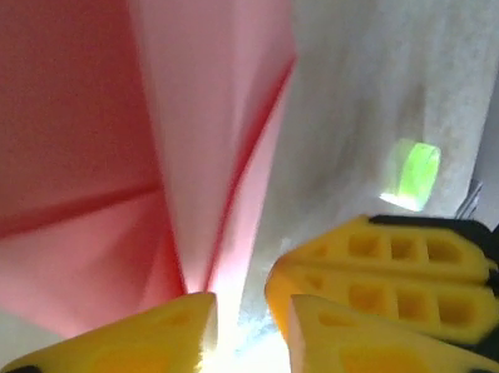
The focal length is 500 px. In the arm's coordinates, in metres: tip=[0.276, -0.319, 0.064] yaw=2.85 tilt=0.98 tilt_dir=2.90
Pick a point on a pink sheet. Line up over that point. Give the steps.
Pink sheet: pixel (87, 53)
Where the gripper would land: (90, 236)
Offset right in the picture ≈ 0.005 m
Offset up in the picture ≈ 0.043 m
Picture right, in the arm's axes = (cos(yaw), sin(yaw)) = (cos(2.85), sin(2.85)) = (-0.958, 0.287)
Picture up, in the arm's axes = (-sin(yaw), cos(yaw)) = (-0.287, -0.958)
Move = offset right * picture right + offset up * picture up = 0.005 * (-0.958, 0.287) + 0.043 * (-0.287, -0.958) = (-0.017, -0.040) m
Goal = tip + move = (0.276, -0.319) + (-0.017, -0.040) = (0.259, -0.359) m
Length of the move = sqrt((-0.017)^2 + (-0.040)^2) = 0.043 m
Lined up to begin with (within 0.02 m)? 0.043 >= 0.02, so no
